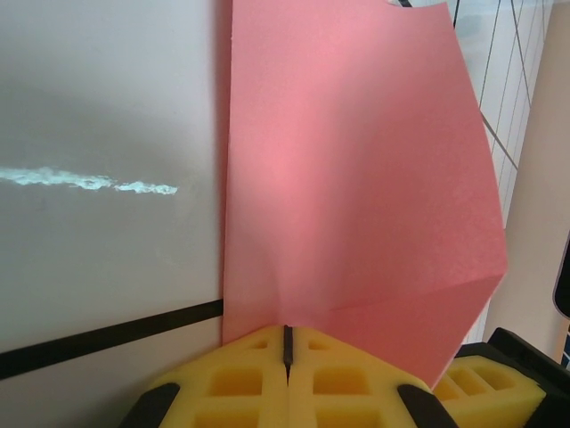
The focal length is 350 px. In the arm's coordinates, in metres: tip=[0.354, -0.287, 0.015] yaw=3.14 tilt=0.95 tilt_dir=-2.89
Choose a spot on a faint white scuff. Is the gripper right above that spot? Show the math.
Faint white scuff: at (42, 176)
Spot straight below the gripper: (271, 336)
Offset right in the picture ~ -0.048 m
Offset up in the picture ~ 0.051 m
Picture right, in the arm's axes = (cos(yaw), sin(yaw)) = (cos(3.14), sin(3.14)) = (-1.000, 0.002)
Picture up, in the arm's axes = (-sin(yaw), cos(yaw)) = (-0.002, -1.000)
Move = offset right * picture right + offset up * picture up = -0.048 * (-1.000, 0.002) + 0.051 * (-0.002, -1.000) = (0.048, -0.051) m
Target = tip + move = (0.354, -0.287) + (0.048, -0.051) = (0.402, -0.338) m
Distance to move = sqrt(0.048**2 + (-0.051)**2) = 0.070 m
Lined up (within 0.02 m)? 0.070 >= 0.02, so no
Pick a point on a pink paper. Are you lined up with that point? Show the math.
Pink paper: at (365, 236)
Spot straight below the gripper: (271, 336)
Offset right in the picture ~ 0.028 m
Offset up in the picture ~ 0.025 m
Picture right, in the arm's axes = (cos(yaw), sin(yaw)) = (cos(3.14), sin(3.14)) = (-1.000, 0.002)
Picture up, in the arm's axes = (-sin(yaw), cos(yaw)) = (-0.002, -1.000)
Move = offset right * picture right + offset up * picture up = 0.028 * (-1.000, 0.002) + 0.025 * (-0.002, -1.000) = (-0.028, -0.025) m
Target = tip + move = (0.354, -0.287) + (-0.028, -0.025) = (0.326, -0.312) m
Distance to move = sqrt((-0.028)**2 + (-0.025)**2) = 0.038 m
Lined up (within 0.02 m)? 0.038 >= 0.02, so no
